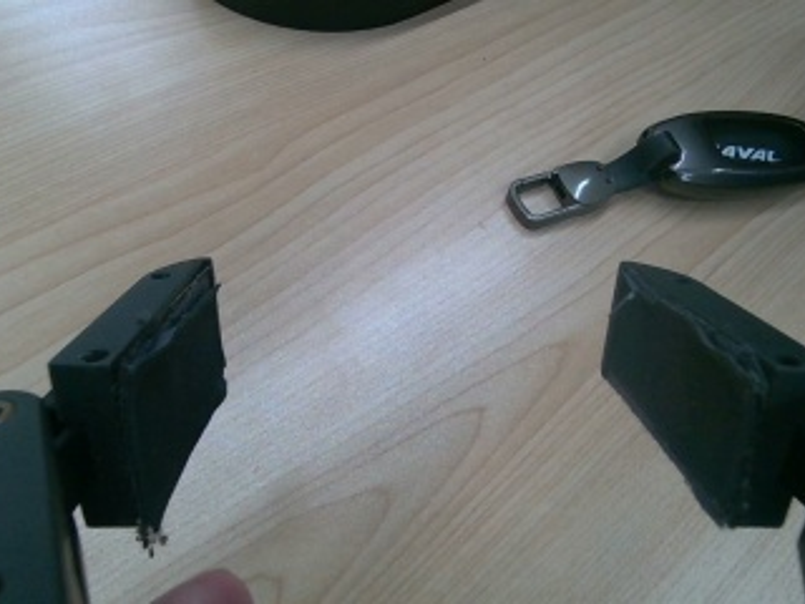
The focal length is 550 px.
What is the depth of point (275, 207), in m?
0.20
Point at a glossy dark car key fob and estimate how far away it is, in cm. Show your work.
Pixel: (715, 154)
Opposite edges: (663, 121), (675, 193)
Size in the image = sqrt((675 - 663)^2 + (193 - 121)^2) = 73 px
True size ≈ 3.0 cm
Depth = focal length * true size / size in the image = 550 * 3.0 / 73 = 22.6 cm
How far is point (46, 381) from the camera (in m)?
0.16
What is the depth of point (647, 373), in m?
0.09
